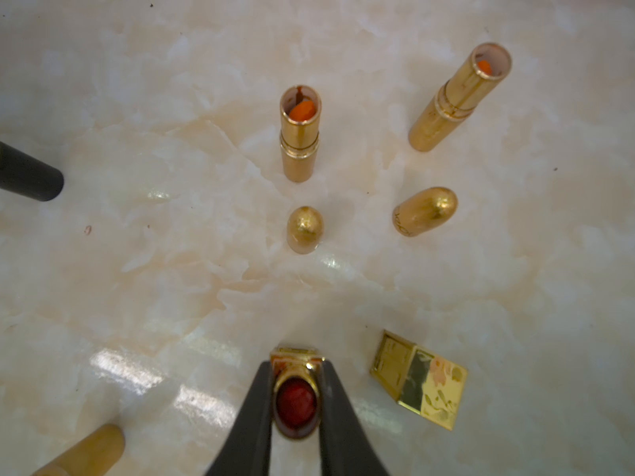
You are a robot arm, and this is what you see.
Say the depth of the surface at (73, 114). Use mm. 151
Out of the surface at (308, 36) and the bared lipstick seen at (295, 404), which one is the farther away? surface at (308, 36)
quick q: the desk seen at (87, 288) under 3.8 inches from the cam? no
